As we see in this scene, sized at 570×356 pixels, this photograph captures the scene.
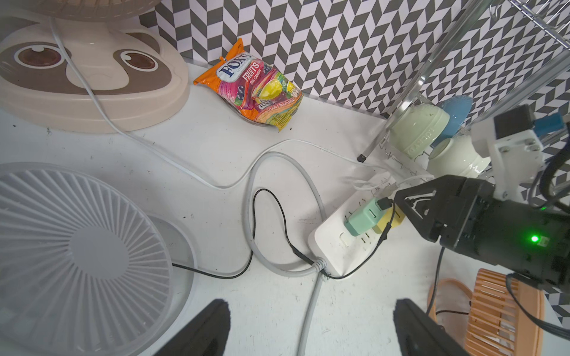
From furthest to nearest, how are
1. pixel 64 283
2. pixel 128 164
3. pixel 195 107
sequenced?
pixel 195 107 → pixel 128 164 → pixel 64 283

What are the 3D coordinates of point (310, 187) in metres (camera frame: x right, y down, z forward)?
(0.032, 0.006, 0.357)

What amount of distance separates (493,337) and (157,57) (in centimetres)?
58.3

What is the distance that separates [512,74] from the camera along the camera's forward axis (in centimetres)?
53.1

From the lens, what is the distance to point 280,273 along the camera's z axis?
0.262m

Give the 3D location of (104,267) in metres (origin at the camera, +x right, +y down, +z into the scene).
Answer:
(-0.165, 0.068, 0.174)

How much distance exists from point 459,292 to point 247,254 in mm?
399

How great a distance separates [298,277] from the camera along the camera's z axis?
0.904ft

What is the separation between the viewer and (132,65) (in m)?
0.271

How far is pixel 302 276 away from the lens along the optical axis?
0.278 meters

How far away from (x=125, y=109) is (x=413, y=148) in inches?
18.15

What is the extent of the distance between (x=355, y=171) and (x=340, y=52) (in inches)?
9.52

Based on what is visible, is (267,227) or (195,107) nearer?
(267,227)

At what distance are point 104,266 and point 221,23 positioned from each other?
0.387m

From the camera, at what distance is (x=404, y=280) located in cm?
33.8

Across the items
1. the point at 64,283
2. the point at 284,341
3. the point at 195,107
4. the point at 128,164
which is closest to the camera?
the point at 64,283

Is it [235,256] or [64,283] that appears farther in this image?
[235,256]

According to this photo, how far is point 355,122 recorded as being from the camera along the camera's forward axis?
0.526 metres

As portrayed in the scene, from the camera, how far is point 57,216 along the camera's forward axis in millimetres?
168

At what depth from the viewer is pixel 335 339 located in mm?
256

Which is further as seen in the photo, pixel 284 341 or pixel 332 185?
pixel 332 185

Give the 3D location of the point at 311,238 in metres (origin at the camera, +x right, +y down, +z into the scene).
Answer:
(0.027, 0.074, 0.288)

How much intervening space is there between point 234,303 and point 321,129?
35.5 cm
